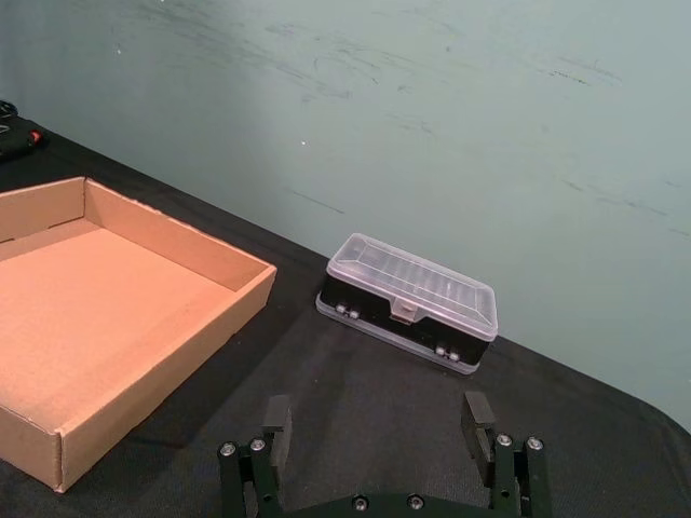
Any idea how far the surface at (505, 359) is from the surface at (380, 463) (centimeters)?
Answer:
~20.3 cm.
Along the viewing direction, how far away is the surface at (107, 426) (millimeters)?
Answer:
~203 mm.
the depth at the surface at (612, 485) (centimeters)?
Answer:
~32.1 cm.
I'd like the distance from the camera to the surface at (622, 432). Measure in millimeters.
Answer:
~380 mm.
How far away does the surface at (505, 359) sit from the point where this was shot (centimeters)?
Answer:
~41.6 cm.
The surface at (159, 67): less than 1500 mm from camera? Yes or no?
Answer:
Yes.
